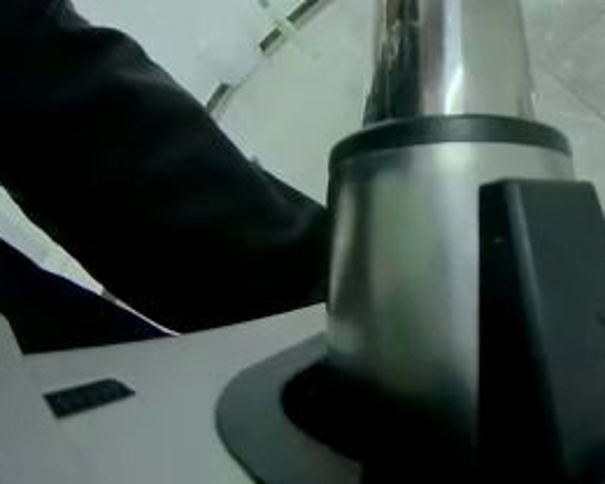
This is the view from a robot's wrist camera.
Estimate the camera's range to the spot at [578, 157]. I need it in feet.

1.0 feet.

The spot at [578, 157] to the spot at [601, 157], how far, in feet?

0.1 feet.

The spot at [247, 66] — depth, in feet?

11.5 feet.

